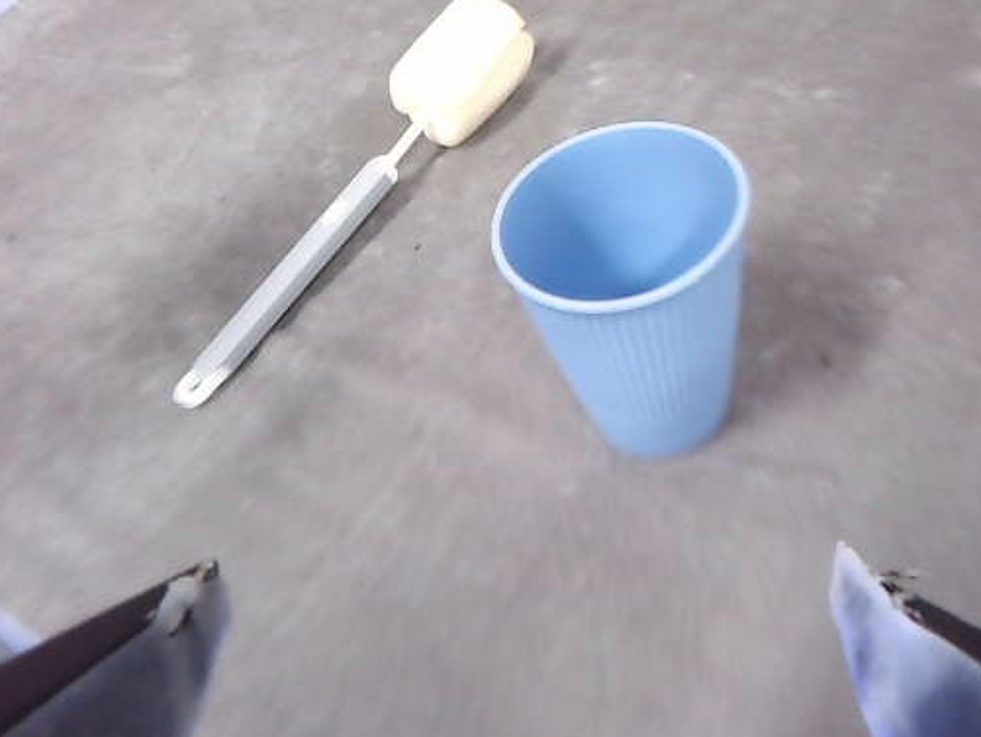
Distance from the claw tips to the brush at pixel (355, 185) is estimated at 37.9 cm.
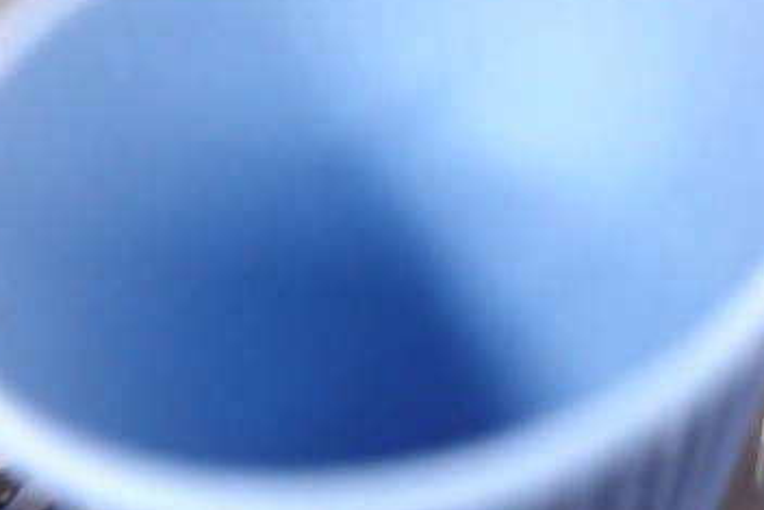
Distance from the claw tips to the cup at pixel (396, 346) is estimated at 2.6 cm.
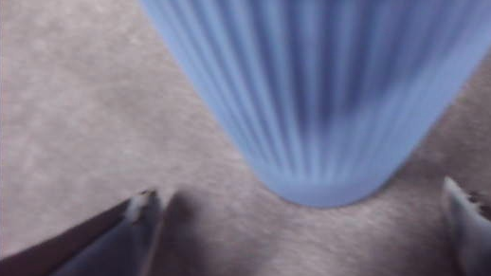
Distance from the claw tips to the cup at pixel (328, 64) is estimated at 8.8 cm.
